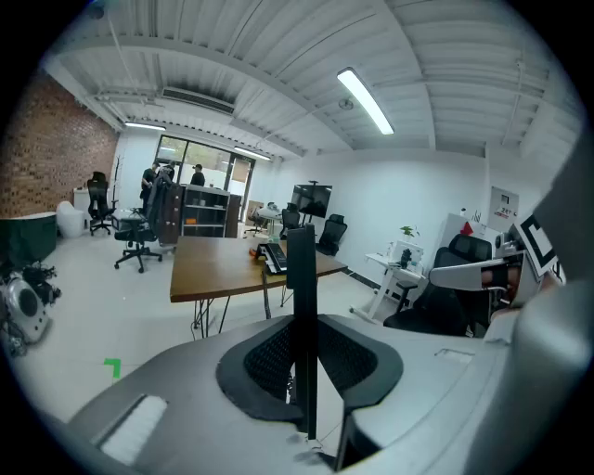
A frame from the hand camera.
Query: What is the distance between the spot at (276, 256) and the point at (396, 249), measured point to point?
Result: 1.22 m
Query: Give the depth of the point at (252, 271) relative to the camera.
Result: 0.56 m
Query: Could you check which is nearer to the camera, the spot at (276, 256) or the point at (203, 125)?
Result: the spot at (276, 256)
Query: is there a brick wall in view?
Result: Yes, there's a brick wall on the left.
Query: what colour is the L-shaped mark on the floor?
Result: The floor mark is green.
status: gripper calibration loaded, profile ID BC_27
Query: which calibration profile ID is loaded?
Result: The loaded profile ID is BC_27.
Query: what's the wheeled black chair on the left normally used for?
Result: Sitting at a desk
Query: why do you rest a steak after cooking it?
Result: So it keeps its juices when cut
